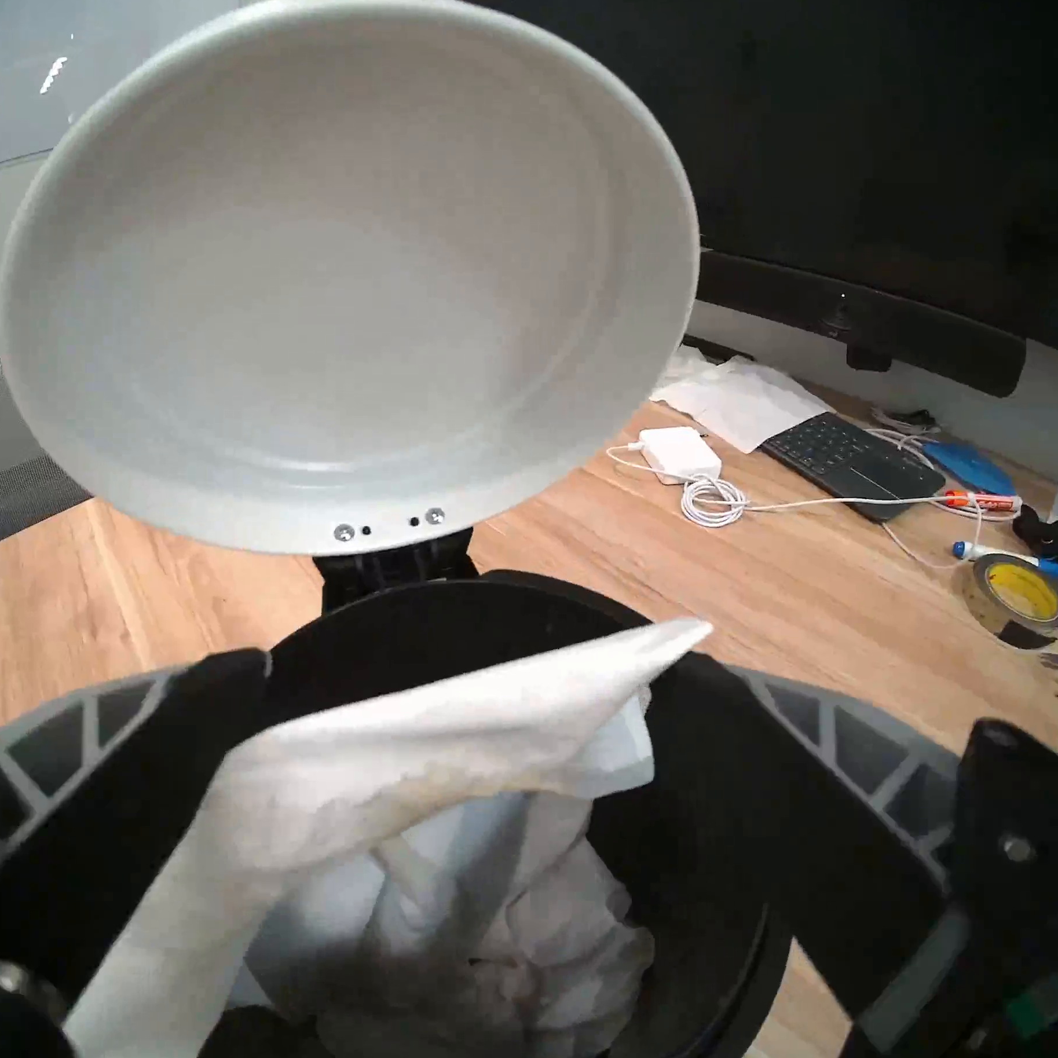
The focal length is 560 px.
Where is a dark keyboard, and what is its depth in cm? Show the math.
Pixel: (827, 450)
Opposite edges: (787, 429), (915, 498)
Apparent size = sqrt((915 - 787)**2 + (498 - 429)**2) = 145 px
Real size ~ 17.6 cm
Depth = focal length * real size / apparent size = 560 * 17.6 / 145 = 68.0 cm
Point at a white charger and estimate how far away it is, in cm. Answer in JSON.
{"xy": [678, 450], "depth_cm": 68.4}
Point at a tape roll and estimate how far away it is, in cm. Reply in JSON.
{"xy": [1013, 597], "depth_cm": 45.2}
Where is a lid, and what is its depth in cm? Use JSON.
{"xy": [344, 278], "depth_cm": 15.7}
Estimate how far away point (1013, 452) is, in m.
0.67
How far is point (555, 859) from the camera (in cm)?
17.9
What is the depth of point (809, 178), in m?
0.64
